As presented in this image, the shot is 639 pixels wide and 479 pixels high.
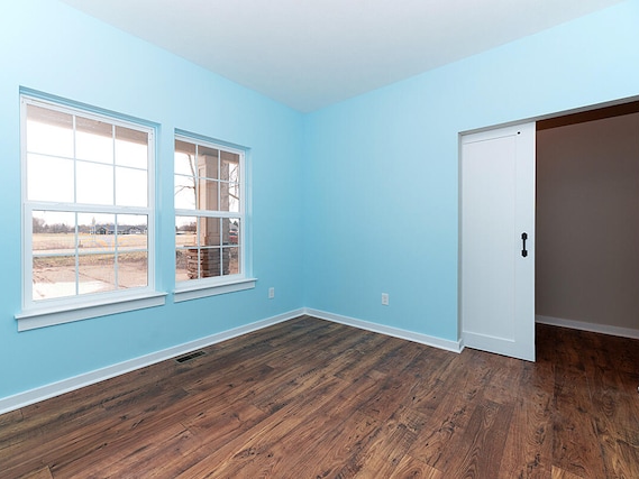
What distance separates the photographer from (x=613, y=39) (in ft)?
7.38

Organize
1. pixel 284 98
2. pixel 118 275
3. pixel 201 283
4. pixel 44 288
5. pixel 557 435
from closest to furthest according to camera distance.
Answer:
pixel 557 435 < pixel 44 288 < pixel 118 275 < pixel 201 283 < pixel 284 98

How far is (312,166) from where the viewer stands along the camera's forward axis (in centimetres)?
404

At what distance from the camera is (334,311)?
3.89 m

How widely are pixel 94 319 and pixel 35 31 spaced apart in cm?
201

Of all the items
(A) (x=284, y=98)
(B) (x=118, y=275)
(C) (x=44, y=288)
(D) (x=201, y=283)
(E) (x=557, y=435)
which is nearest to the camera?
(E) (x=557, y=435)

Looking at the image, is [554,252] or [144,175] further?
[554,252]

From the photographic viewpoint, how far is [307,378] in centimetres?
240

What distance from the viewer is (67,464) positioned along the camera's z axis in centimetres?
147

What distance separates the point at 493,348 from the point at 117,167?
370 cm

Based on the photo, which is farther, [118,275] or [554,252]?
[554,252]

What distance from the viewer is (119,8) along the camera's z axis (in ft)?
7.00

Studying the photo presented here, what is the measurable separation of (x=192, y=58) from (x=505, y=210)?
125 inches

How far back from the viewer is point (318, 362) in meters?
2.69

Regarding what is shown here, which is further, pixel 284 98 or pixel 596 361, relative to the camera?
pixel 284 98

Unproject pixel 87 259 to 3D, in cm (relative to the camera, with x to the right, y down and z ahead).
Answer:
(-181, 16, 233)

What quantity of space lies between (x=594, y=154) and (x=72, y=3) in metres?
5.07

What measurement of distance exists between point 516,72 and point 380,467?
307 centimetres

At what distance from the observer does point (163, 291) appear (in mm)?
2695

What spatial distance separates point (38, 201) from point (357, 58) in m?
2.81

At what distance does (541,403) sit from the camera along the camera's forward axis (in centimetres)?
209

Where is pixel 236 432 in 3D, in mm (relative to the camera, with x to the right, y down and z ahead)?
(-481, 1112, 1750)

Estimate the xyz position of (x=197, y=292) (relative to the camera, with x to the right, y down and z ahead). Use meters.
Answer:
(-1.19, 0.51, 2.92)
